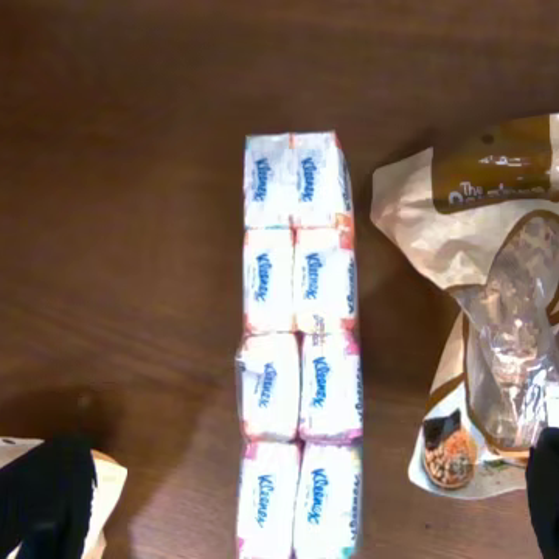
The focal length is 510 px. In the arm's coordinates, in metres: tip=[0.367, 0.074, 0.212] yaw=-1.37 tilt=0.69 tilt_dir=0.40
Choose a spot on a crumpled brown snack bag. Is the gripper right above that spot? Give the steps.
Crumpled brown snack bag: pixel (513, 312)
Spot straight below the gripper: (380, 414)
Offset right in the picture ≈ 0.070 m
Offset up in the picture ≈ 0.052 m
Picture right, in the arm's axes = (cos(yaw), sin(yaw)) = (cos(-1.37), sin(-1.37)) = (0.199, -0.980)
Picture up, in the arm's axes = (-sin(yaw), cos(yaw)) = (0.980, 0.199)
Move = offset right × picture right + offset up × picture up = 0.070 × (0.199, -0.980) + 0.052 × (0.980, 0.199) = (0.065, -0.058) m
Goal = tip + move = (0.367, 0.074) + (0.065, -0.058) = (0.432, 0.016) m
Distance to move = √(0.065² + (-0.058)²) = 0.087 m
Lined up (within 0.02 m)? 0.087 ≥ 0.02, so no
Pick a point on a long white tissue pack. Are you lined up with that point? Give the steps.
Long white tissue pack: pixel (297, 342)
Spot straight below the gripper: (380, 414)
Offset right in the picture ≈ -0.038 m
Offset up in the picture ≈ 0.037 m
Picture right, in the arm's axes = (cos(yaw), sin(yaw)) = (cos(-1.37), sin(-1.37)) = (0.199, -0.980)
Picture up, in the arm's axes = (-sin(yaw), cos(yaw)) = (0.980, 0.199)
Move = offset right × picture right + offset up × picture up = -0.038 × (0.199, -0.980) + 0.037 × (0.980, 0.199) = (0.029, 0.045) m
Goal = tip + move = (0.367, 0.074) + (0.029, 0.045) = (0.396, 0.119) m
Distance to move = √(0.029² + 0.045²) = 0.054 m
Lined up (within 0.02 m)? 0.054 ≥ 0.02, so no
